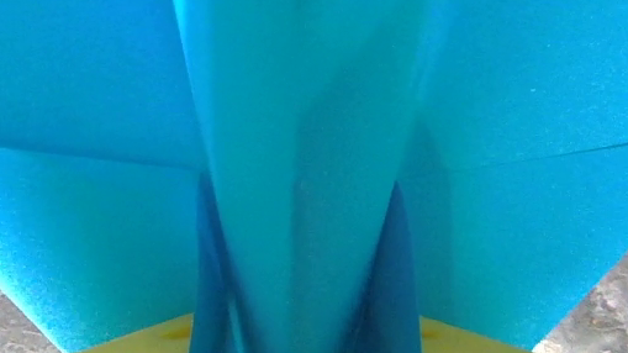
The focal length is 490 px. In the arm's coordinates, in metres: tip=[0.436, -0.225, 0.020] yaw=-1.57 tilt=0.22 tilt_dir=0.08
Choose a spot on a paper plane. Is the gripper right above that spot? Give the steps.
Paper plane: pixel (296, 103)
Spot straight below the gripper: (296, 334)
Error right in the picture: about 0.000 m
Error up in the picture: about 0.047 m
Picture right, in the arm's axes = (cos(yaw), sin(yaw)) = (cos(-1.57), sin(-1.57)) = (0.001, -1.000)
Picture up, in the arm's axes = (-sin(yaw), cos(yaw)) = (1.000, 0.001)
Move = error right * picture right + error up * picture up = 0.000 * (0.001, -1.000) + 0.047 * (1.000, 0.001) = (0.047, 0.000) m
Goal = tip + move = (0.436, -0.225) + (0.047, 0.000) = (0.483, -0.225) m
Distance to move = sqrt(0.047^2 + 0.000^2) = 0.047 m
Lined up (within 0.02 m)? 0.047 >= 0.02, so no
